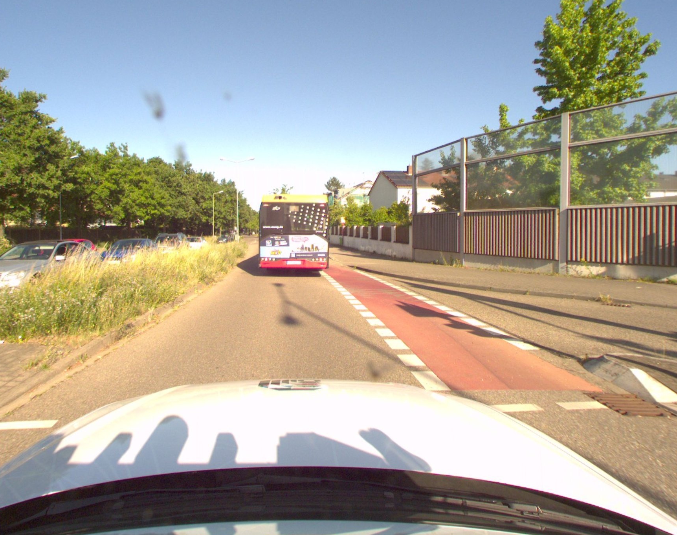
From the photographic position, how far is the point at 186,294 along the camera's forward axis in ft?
29.7

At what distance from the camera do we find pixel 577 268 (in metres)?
13.8

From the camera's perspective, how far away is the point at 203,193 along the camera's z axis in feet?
234

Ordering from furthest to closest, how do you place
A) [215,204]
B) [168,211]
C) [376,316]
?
[215,204]
[168,211]
[376,316]

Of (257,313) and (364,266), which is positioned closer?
(257,313)

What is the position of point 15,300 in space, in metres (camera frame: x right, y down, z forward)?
(-4.72, 0.50, 5.01)

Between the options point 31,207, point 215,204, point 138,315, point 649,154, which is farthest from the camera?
point 215,204

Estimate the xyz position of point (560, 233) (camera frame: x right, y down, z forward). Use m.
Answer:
(7.29, -1.20, 13.98)

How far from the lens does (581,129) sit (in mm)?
13308

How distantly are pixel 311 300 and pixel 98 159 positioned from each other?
3441 centimetres

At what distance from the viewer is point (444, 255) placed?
18.5 meters

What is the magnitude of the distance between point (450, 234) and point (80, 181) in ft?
107

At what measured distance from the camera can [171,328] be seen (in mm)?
6259

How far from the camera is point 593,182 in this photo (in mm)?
17045

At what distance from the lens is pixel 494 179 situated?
631 inches

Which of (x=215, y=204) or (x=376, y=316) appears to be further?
(x=215, y=204)

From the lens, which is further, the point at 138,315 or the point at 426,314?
the point at 426,314

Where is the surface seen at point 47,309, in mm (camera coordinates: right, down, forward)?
(-4214, 615, 5023)

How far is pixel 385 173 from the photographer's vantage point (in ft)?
138

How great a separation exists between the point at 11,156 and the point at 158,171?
36.0 meters

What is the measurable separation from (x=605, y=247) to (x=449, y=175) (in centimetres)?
673

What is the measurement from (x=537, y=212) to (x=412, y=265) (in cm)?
556

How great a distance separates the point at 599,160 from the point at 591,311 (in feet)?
31.7
